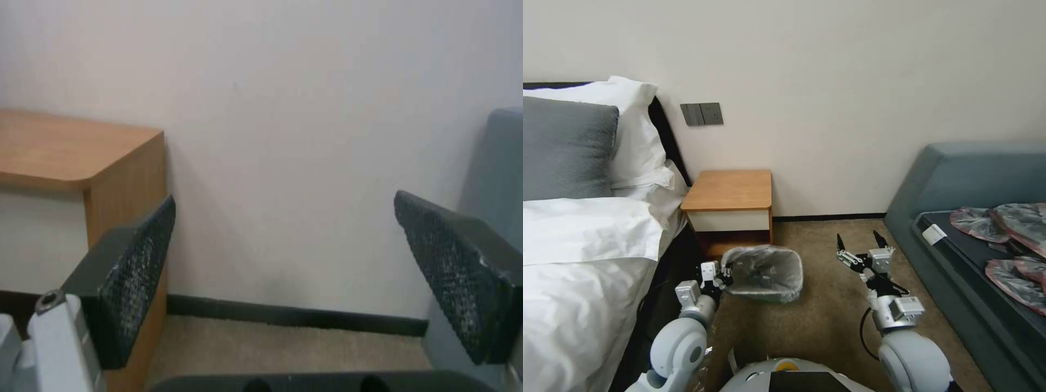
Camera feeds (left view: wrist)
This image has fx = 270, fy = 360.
Query: Distance of the wall located at column 305, row 135 from the lens in centimetres? Answer in a sentence.
Result: I'd say 71.0 centimeters.
Query: What's the straight distance from point column 394, row 179 over to the wall located at column 305, row 135 in centimetres? Tell me briefly.
Result: Estimated: 28.0 centimeters.
Query: camera to point column 80, row 250 distance pls
Answer in centimetres. Tell me briefly.
Result: About 41.7 centimeters from the camera.
Query: In this picture, how far from the camera is point column 58, row 40 in centimetres? Answer in a sentence.
Result: Its depth is about 63.2 centimeters.
Query: How far off is point column 135, row 84 from whoever took this picture in centimetres? Tell me briefly.
Result: 66.4 centimeters.
Query: Give me the depth of point column 394, row 179. Answer in centimetres. Tell me briefly.
Result: About 75.1 centimeters from the camera.
Query: Tell me the distance from the viewpoint to point column 343, row 148. Answer in centimetres. Tell me briefly.
Result: Estimated at 72.2 centimeters.
